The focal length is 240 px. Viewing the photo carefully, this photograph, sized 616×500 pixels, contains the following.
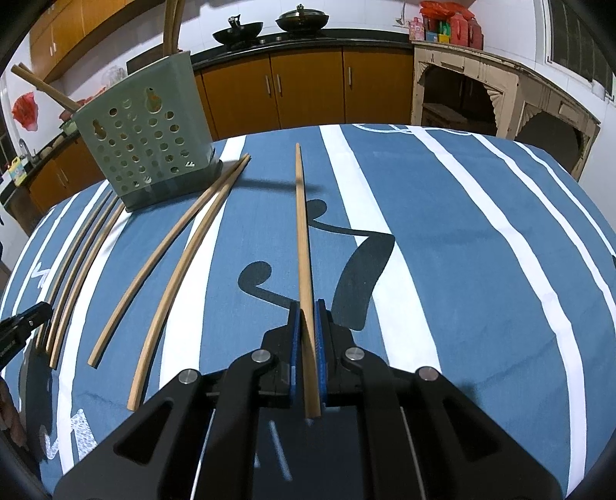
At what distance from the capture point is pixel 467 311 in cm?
12.1

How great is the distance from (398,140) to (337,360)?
29.0cm

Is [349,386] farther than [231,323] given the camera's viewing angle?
No

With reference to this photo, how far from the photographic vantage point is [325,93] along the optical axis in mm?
1119

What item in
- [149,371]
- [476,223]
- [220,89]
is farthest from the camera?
[220,89]

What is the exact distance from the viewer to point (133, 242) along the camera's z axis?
191mm

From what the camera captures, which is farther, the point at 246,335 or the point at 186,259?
the point at 186,259

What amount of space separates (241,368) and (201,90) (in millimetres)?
1446

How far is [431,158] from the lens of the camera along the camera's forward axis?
0.792 ft

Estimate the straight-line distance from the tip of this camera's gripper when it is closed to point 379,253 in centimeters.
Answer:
6.5

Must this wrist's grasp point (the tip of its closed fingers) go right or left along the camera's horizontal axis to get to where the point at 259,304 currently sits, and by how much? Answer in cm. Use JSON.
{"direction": "left", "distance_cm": 3.0}

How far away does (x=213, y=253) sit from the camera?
171 mm

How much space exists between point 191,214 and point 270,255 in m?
0.10

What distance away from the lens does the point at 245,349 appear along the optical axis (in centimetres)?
12.2

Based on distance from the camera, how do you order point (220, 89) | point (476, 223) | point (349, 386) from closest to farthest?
point (349, 386), point (476, 223), point (220, 89)

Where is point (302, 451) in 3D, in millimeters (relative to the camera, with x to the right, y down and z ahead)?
(-2, 97, 83)

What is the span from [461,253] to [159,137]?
27.9cm

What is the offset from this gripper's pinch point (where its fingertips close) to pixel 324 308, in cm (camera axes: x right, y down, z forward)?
(0.7, -0.8, -1.6)

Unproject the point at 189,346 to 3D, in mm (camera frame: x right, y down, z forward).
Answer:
(-72, 59, 123)

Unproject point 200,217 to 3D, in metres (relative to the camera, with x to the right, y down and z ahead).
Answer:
(-0.099, -0.030, 0.202)

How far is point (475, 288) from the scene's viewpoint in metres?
0.13

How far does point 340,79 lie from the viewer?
1049 mm

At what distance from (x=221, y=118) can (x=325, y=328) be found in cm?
143.4

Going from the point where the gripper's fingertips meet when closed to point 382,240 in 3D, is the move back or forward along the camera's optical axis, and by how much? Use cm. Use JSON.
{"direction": "forward", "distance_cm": 3.5}

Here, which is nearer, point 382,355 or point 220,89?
point 382,355

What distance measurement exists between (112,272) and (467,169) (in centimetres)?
39.8

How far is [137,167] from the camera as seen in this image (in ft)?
0.63
